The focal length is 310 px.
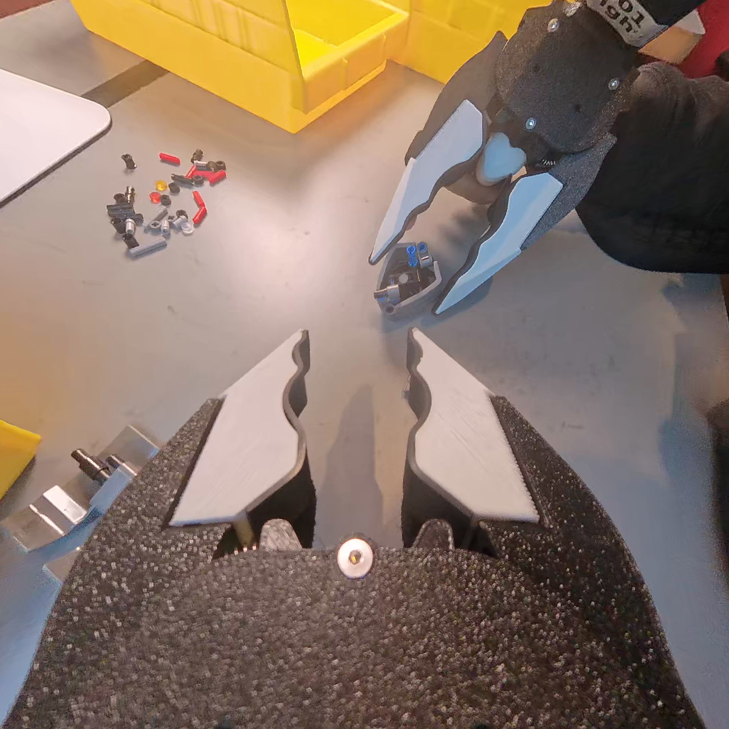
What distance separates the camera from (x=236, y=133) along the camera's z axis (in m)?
0.287

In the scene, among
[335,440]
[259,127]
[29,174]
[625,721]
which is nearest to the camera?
[625,721]

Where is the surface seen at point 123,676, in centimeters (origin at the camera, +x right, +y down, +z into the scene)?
(-3.1, 4.1, 4.0)

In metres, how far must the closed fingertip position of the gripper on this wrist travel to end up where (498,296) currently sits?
0.148

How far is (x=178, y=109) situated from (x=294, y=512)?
1.274 ft

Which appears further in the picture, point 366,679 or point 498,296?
point 498,296

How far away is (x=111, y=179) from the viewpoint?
0.241 metres

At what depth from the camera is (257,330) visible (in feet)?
0.665

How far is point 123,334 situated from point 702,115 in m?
0.428

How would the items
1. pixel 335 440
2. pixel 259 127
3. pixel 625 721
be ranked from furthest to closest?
pixel 259 127 > pixel 335 440 > pixel 625 721

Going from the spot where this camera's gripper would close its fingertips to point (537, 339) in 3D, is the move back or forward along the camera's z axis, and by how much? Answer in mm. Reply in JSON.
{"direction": "forward", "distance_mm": 79}

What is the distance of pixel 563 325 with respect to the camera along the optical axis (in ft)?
0.790

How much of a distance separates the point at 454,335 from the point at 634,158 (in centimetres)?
20.6

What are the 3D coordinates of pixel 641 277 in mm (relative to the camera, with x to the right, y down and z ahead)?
(251, -79, 277)

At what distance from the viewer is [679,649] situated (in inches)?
6.17

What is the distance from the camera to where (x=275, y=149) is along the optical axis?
11.25 inches

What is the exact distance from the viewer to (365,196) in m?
0.275

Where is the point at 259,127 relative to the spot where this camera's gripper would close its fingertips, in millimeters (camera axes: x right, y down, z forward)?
(-102, -216, 144)

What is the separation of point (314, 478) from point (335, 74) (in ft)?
1.116

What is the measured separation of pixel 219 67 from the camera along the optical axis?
27.8 centimetres

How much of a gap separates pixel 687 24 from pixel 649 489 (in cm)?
63.8

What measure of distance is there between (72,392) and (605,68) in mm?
336

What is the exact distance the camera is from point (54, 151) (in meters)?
0.240

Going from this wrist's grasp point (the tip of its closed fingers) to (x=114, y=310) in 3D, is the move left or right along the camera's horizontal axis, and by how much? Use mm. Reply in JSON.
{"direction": "left", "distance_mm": 159}

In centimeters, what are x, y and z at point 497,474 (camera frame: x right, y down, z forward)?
(3.1, 2.6, 7.1)

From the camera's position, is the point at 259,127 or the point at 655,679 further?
the point at 259,127
